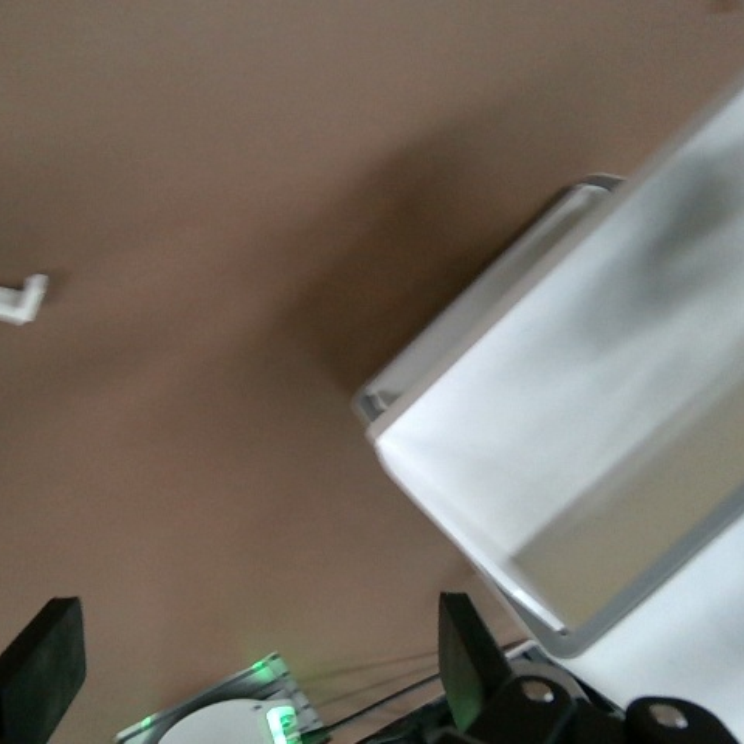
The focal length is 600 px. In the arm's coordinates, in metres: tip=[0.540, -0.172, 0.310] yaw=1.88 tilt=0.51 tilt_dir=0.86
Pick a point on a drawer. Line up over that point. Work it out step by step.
Drawer: pixel (606, 405)
Spot straight below the gripper: (164, 261)
Error right in the image: about 0.239 m
Error up in the image: about -0.060 m
Image right, in the arm's axes = (cos(yaw), sin(yaw)) = (cos(1.88), sin(1.88)) = (-0.304, 0.953)
Image up, in the arm's axes = (-sin(yaw), cos(yaw)) = (-0.953, -0.304)
Move = error right * image right + error up * image up = 0.239 * (-0.304, 0.953) + (-0.060) * (-0.953, -0.304) = (-0.015, 0.246) m
Goal = tip + move = (0.540, -0.172) + (-0.015, 0.246) = (0.525, 0.074) m
Length of the move = sqrt((-0.015)^2 + 0.246^2) = 0.246 m
Lined up before moving (within 0.02 m)? 0.246 >= 0.02, so no
